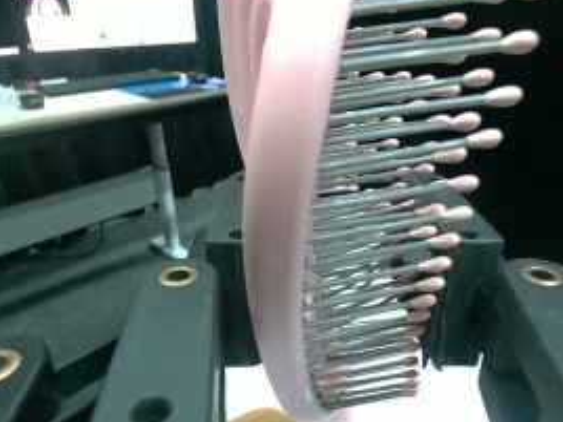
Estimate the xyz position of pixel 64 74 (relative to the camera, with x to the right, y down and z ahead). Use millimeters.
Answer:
(-727, -458, 1576)

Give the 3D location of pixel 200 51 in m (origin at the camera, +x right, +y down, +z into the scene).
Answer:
(-0.341, -0.680, 1.981)

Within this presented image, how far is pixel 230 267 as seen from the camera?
0.085 meters

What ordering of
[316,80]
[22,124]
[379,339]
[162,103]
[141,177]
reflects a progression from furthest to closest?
[141,177]
[162,103]
[22,124]
[379,339]
[316,80]

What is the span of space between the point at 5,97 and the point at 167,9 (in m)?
0.784

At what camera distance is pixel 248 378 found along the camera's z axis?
0.407 meters

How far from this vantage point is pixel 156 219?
2296mm

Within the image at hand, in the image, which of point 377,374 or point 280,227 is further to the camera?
point 377,374

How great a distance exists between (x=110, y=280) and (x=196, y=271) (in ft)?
6.116

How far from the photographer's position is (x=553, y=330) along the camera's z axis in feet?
0.206

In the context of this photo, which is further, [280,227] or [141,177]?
[141,177]

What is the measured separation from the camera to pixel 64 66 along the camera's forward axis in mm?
1566

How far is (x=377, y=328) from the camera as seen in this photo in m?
0.090

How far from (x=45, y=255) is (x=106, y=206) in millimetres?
474

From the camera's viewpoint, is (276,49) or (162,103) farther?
(162,103)

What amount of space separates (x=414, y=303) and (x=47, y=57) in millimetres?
1701

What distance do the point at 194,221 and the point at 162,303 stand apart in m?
2.184

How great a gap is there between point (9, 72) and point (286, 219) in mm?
1678

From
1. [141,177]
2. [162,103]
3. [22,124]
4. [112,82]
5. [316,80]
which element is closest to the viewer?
[316,80]

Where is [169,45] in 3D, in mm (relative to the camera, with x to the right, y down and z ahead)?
(-412, -613, 1724)

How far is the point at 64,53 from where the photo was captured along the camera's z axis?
4.960 feet

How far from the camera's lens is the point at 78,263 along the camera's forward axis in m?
1.928

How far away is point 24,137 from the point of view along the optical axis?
38.04 inches
